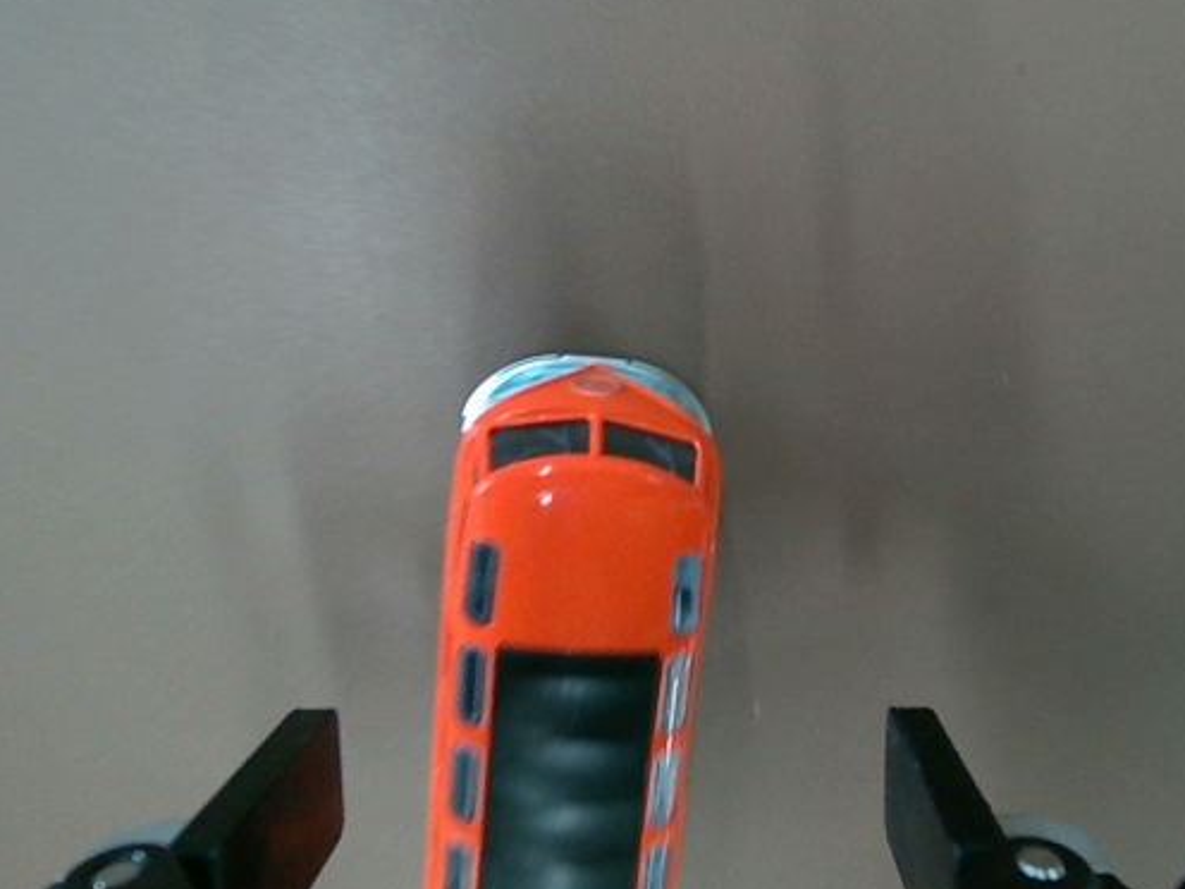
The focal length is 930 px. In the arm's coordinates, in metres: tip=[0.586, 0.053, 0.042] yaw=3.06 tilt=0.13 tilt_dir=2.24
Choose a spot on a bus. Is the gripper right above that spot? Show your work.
Bus: at (574, 691)
Going straight down, the gripper lands at: (615, 726)
Gap right in the image ≈ -0.006 m
Gap up in the image ≈ 0.011 m
Image right, in the arm's axes = (cos(yaw), sin(yaw)) = (cos(3.06), sin(3.06)) = (-0.997, 0.082)
Image up, in the arm's axes = (-sin(yaw), cos(yaw)) = (-0.082, -0.997)
Move = gap right · image right + gap up · image up = -0.006 · (-0.997, 0.082) + 0.011 · (-0.082, -0.997) = (0.005, -0.011) m
Goal = tip + move = (0.586, 0.053) + (0.005, -0.011) = (0.591, 0.042) m
Distance to move = √(0.005² + (-0.011)²) = 0.012 m
Lined up (within 0.02 m)? 0.012 < 0.02, so yes
